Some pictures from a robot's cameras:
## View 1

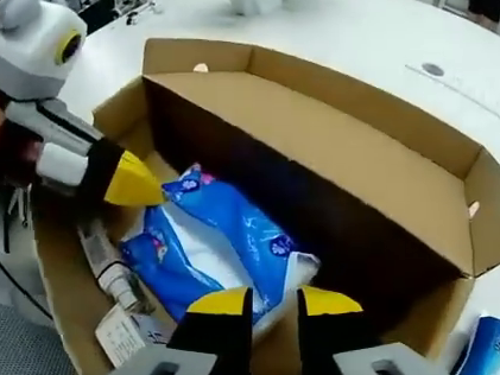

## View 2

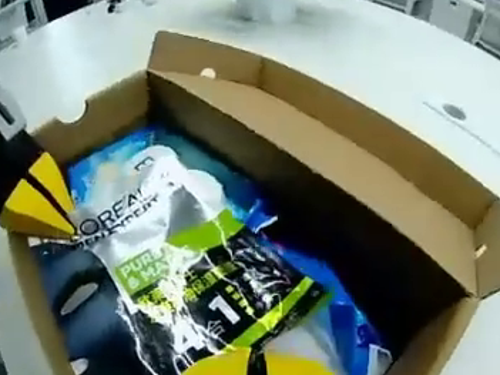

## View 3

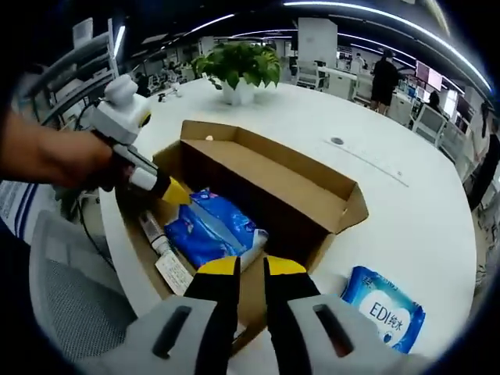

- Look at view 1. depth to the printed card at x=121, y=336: 4.2in.
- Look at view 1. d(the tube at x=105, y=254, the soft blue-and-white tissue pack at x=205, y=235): 3.9in.
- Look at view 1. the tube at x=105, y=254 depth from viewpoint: 7.0in.
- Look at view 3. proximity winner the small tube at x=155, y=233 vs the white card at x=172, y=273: The white card.
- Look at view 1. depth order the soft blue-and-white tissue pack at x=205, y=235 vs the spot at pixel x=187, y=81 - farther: The spot at pixel x=187, y=81.
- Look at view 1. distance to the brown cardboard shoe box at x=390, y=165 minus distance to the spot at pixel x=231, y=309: 2.2in.
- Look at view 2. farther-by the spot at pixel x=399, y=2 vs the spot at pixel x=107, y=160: 85.3in.
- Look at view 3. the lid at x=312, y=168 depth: 11.5in.
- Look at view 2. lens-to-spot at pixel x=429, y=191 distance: 9.5in.
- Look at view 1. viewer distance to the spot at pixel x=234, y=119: 5.9in.
